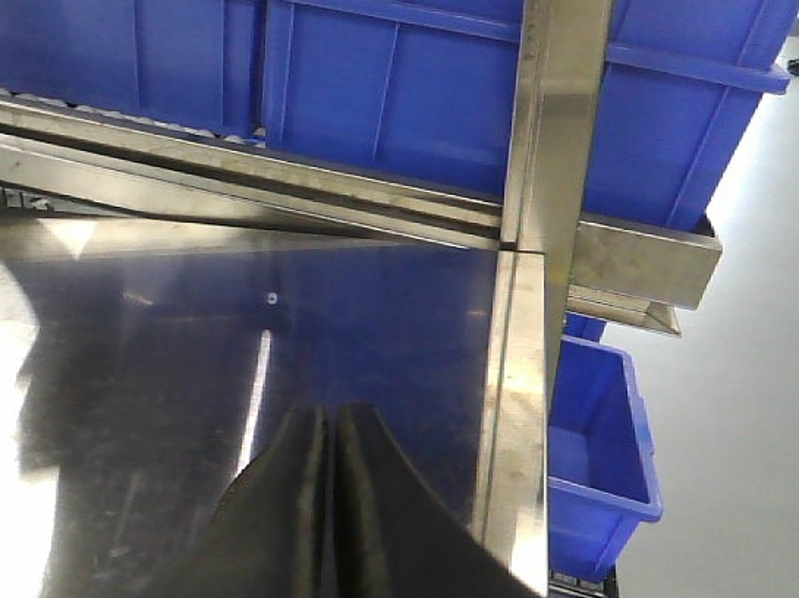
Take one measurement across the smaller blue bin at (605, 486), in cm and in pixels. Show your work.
Physical size ≈ 38.3 cm
Edge pixels: (605, 348), (605, 575)
Size in pixels = 575 - 348 = 227 px
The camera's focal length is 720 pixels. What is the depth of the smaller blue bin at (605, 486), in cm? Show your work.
Depth = focal length × physical size / size in pixels = 720 × 38.3 / 227 = 121.5 cm
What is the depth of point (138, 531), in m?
0.387
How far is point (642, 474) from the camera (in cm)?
107.0
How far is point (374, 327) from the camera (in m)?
0.551
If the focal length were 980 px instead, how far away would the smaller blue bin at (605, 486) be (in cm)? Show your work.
Depth = focal length × physical size / size in pixels = 980 × 38.3 / 227 = 165.3 cm
